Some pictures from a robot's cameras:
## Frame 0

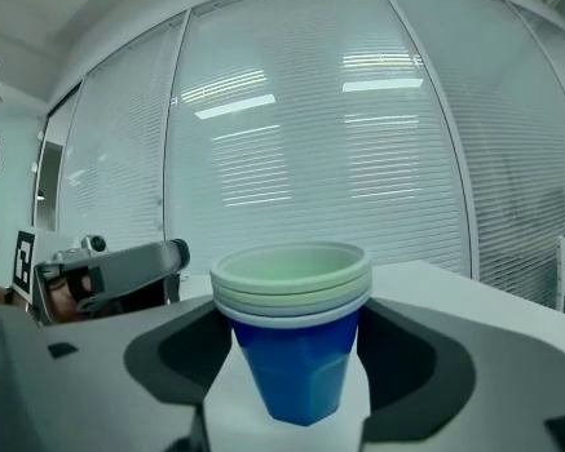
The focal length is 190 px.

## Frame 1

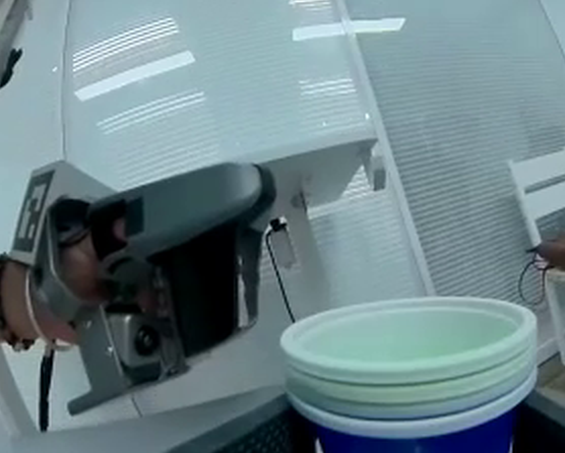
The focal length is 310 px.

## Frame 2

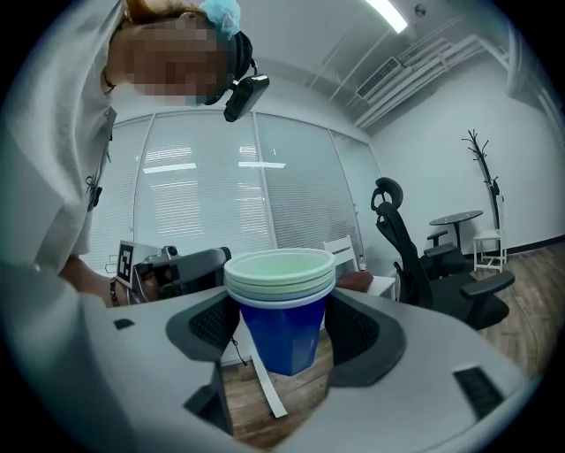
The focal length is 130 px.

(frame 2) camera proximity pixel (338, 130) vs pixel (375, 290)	Pixel (375, 290)
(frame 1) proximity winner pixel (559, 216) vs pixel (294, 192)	Pixel (294, 192)
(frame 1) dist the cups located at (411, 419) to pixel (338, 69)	1.143 metres
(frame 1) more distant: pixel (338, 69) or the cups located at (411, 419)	Pixel (338, 69)
